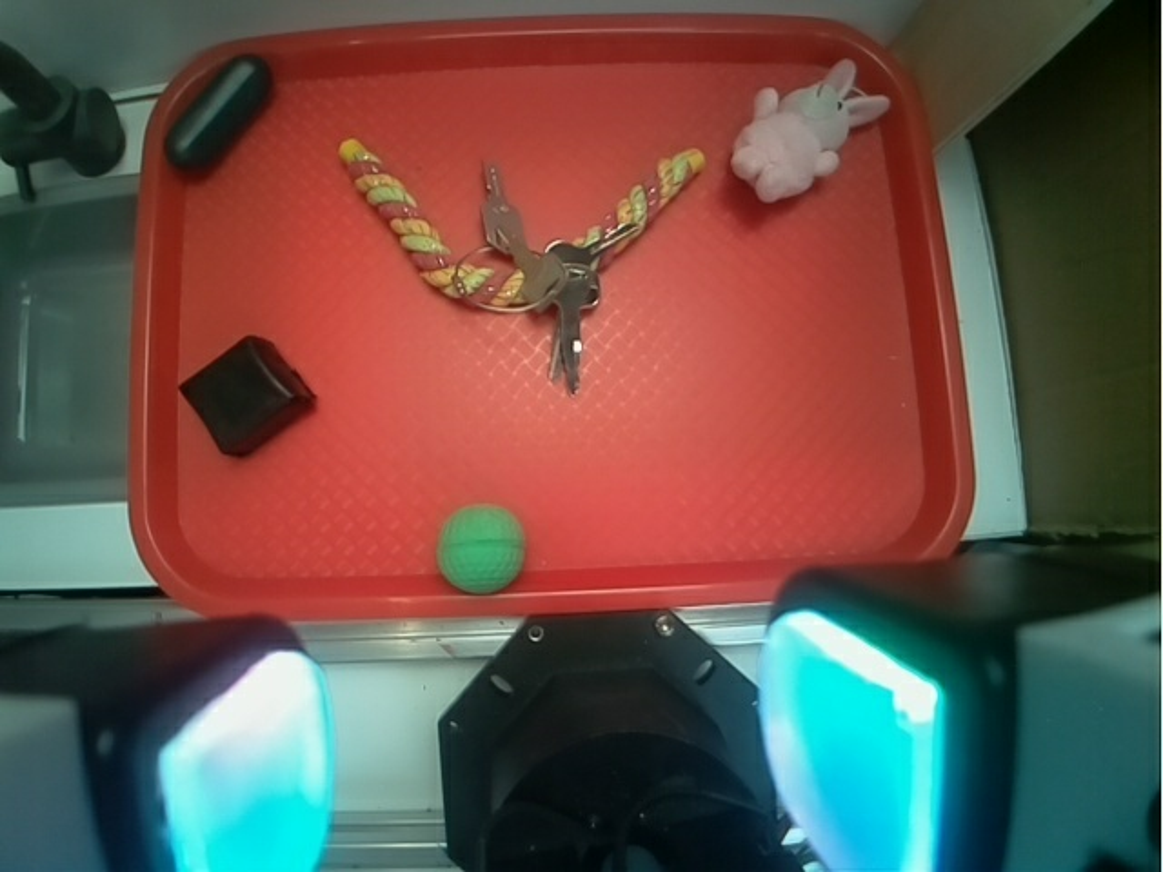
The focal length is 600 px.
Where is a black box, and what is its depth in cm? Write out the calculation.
Pixel: (246, 391)
Edge pixels: (206, 426), (290, 365)
Apparent span = √((290 - 206)² + (426 - 365)²) = 104 px
Actual span ≈ 4.9 cm
Depth = focal length × actual span / apparent span = 600 × 4.9 / 104 = 28.3 cm
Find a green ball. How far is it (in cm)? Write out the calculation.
Pixel: (482, 547)
Edge pixels: (480, 505), (480, 593)
Apparent span = 593 - 505 = 88 px
Actual span ≈ 3.9 cm
Depth = focal length × actual span / apparent span = 600 × 3.9 / 88 = 26.6 cm
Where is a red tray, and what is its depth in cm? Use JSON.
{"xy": [945, 362], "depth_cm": 29.2}
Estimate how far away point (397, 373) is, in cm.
30.0
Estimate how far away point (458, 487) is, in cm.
29.6
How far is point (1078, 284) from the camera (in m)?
0.26
